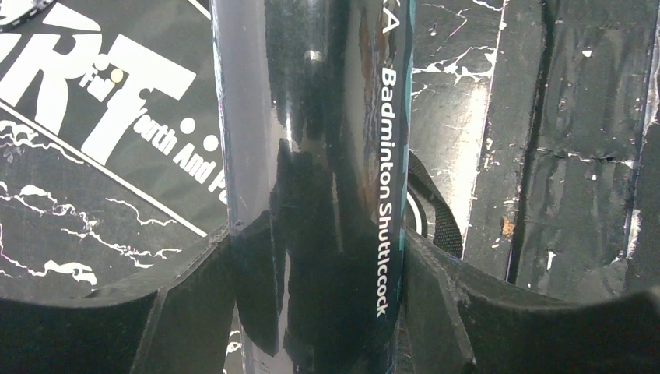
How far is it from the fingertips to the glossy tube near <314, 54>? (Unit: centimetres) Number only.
8.2

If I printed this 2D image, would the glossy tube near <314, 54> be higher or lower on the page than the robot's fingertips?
higher

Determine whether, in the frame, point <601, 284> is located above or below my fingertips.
below

